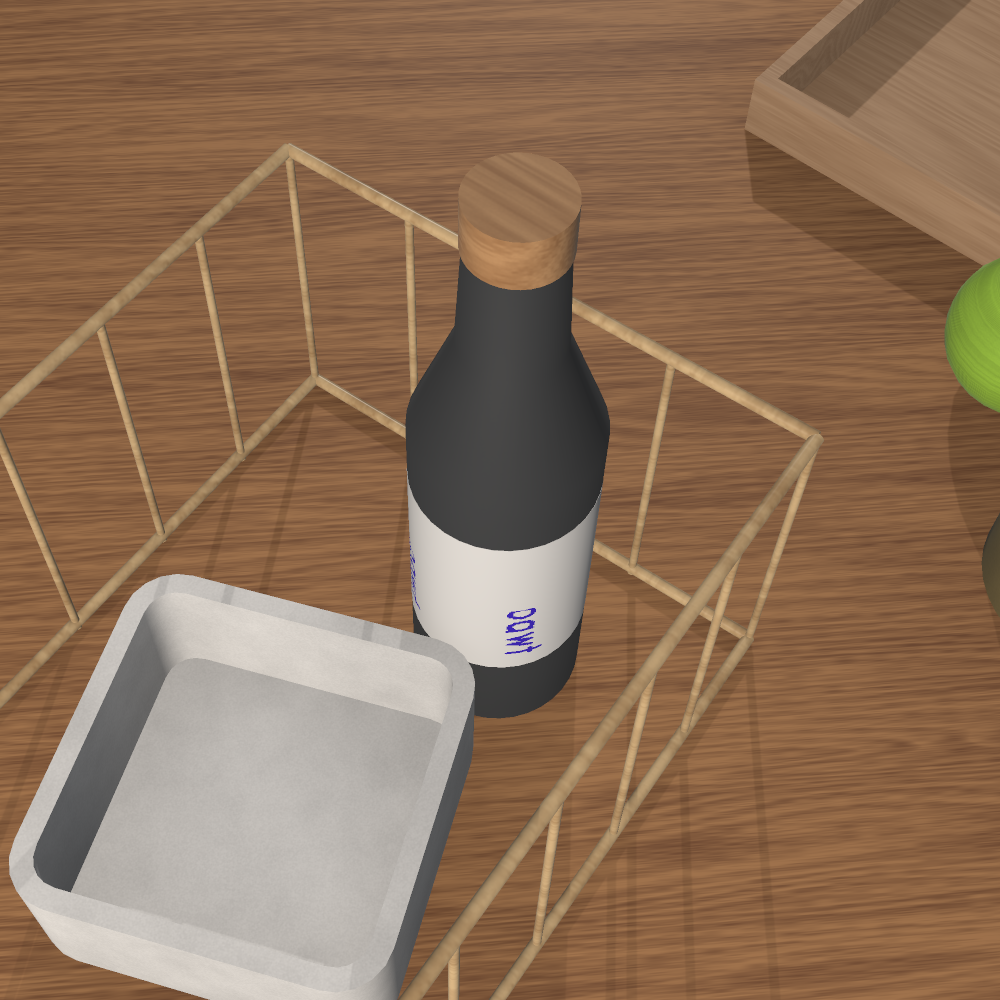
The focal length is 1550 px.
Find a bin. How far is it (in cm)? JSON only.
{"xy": [250, 798], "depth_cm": 52.9}
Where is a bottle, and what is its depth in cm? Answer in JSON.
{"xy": [508, 444], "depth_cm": 42.3}
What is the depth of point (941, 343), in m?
0.652
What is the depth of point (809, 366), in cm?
64.3
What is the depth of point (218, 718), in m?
0.545
